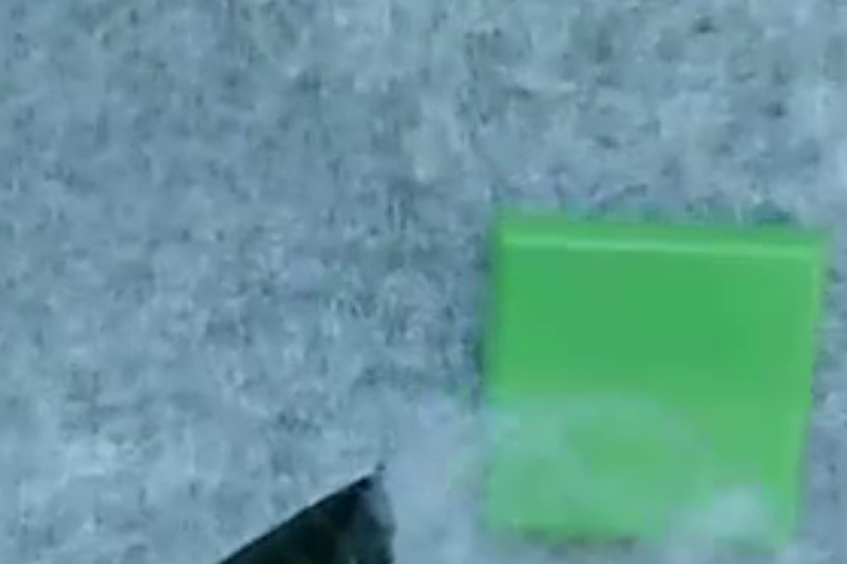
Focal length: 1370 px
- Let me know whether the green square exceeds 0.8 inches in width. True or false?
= true
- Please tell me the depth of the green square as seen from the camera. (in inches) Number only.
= 5.7
